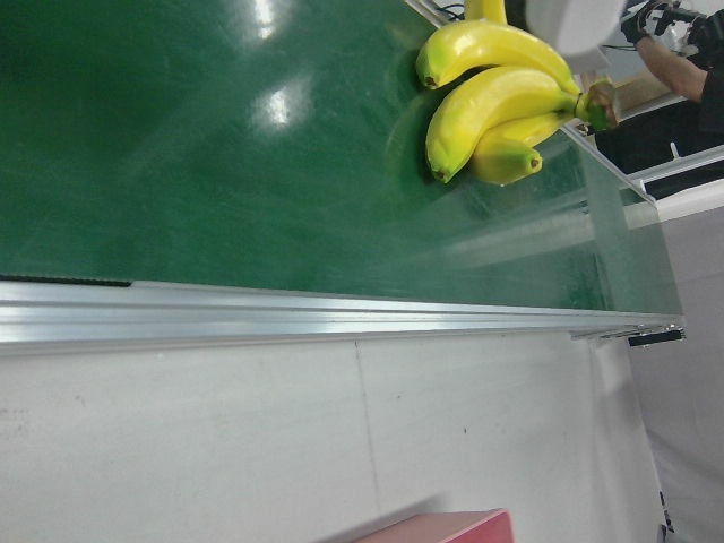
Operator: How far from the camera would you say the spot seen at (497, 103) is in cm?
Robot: around 48.0 centimetres
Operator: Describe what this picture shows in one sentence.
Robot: A bunch of bananas rests on a shiny green surface with a silver edge, with a pale floor beside it, part of a pink object at the bottom and a person's arm in the top right corner.
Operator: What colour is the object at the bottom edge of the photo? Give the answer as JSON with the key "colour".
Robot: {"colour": "pink"}
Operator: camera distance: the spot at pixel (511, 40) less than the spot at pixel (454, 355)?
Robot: yes
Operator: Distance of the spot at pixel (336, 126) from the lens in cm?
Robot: around 36.6 centimetres
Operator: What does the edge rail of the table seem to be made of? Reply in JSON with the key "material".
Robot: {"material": "metal"}
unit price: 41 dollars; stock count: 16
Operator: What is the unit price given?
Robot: The unit price is 41 dollars.
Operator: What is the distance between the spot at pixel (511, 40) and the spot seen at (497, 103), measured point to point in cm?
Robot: around 8.5 centimetres
